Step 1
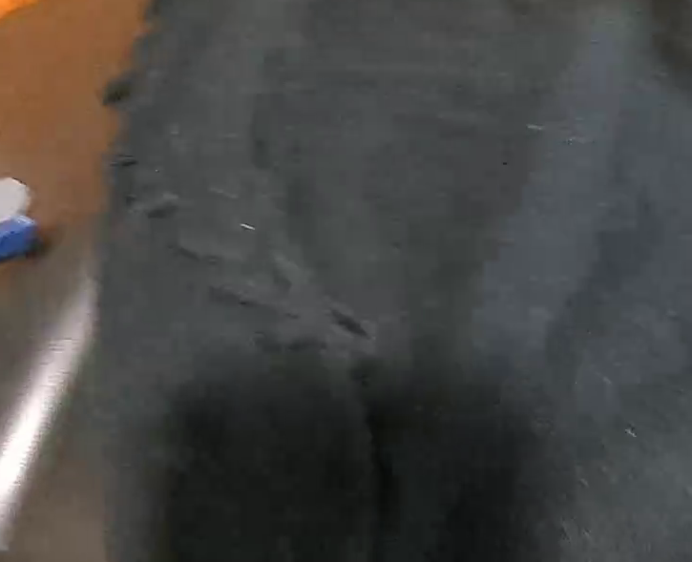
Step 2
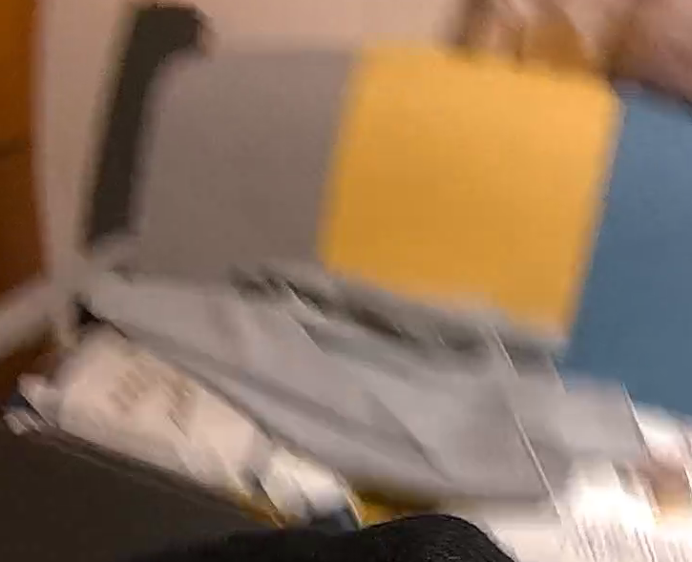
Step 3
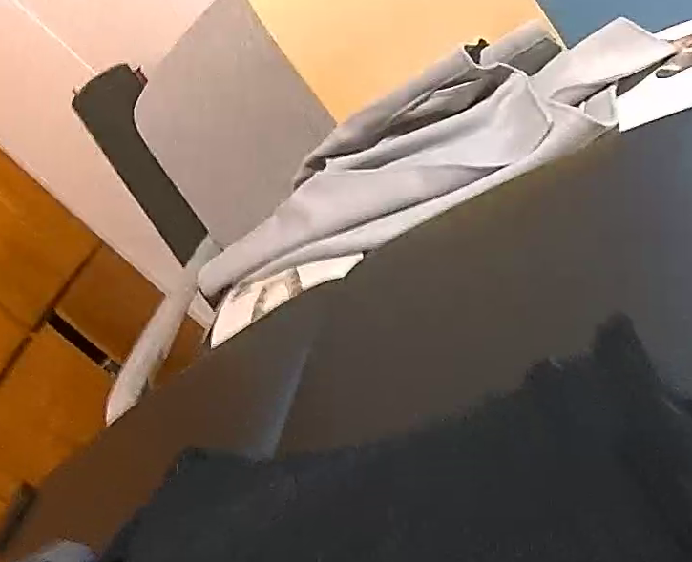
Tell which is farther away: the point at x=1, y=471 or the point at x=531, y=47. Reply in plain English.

Seen from the camera, of the point at x=1, y=471 and the point at x=531, y=47 the further one is the point at x=1, y=471.

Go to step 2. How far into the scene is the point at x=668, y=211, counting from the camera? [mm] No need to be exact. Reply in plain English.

The distance between the lens and the point at x=668, y=211 is 744 mm.

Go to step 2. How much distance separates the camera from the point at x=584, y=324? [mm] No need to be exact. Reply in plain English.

From where the picture was taken, the point at x=584, y=324 is about 785 mm away.

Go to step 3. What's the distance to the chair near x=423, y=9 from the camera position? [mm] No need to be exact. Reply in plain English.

The camera is separated from the chair near x=423, y=9 by 818 mm.

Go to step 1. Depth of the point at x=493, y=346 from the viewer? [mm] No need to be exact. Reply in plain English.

Seen from the camera, the point at x=493, y=346 lies at a depth of 146 mm.

